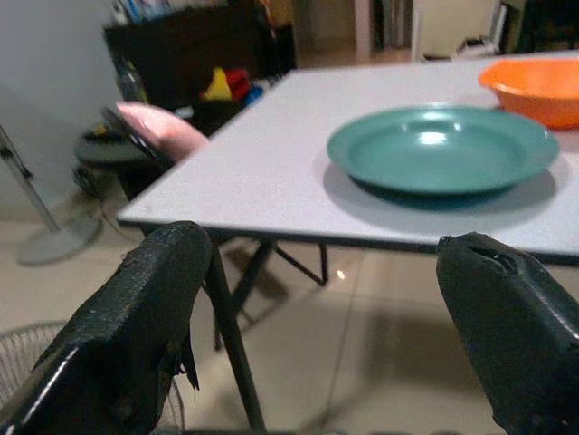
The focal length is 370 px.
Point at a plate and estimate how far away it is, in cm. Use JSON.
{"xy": [442, 148], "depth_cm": 45.1}
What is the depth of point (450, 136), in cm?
46.3
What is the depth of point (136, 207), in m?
0.479
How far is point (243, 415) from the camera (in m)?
0.866
